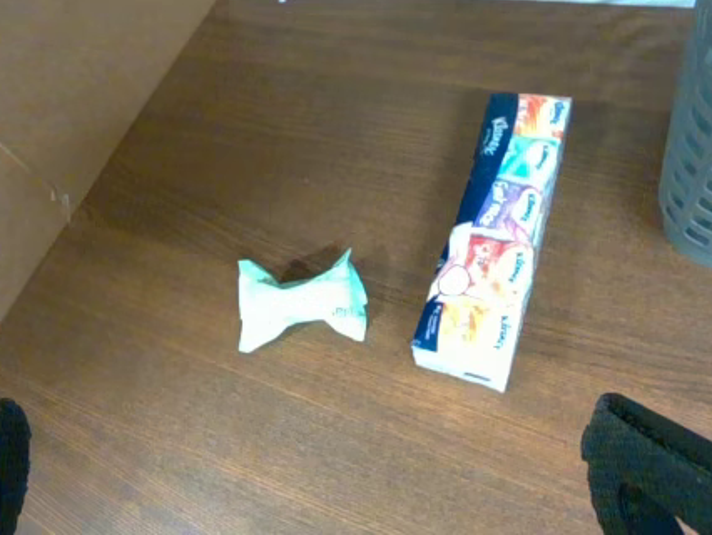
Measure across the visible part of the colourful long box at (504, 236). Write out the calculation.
Physical size: about 6.7 cm
Edge pixels: (456, 222), (538, 246)
Apparent size = sqrt((538 - 456)^2 + (246 - 222)^2) = 85 px
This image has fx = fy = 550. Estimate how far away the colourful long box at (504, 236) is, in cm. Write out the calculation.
Depth = focal length * physical size / apparent size = 550 * 6.7 / 85 = 43.4 cm
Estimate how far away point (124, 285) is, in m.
0.587
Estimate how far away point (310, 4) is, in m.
0.750
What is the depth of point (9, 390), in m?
0.557
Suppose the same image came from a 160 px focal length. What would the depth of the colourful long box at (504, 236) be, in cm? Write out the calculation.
Depth = focal length * physical size / apparent size = 160 * 6.7 / 85 = 12.6 cm
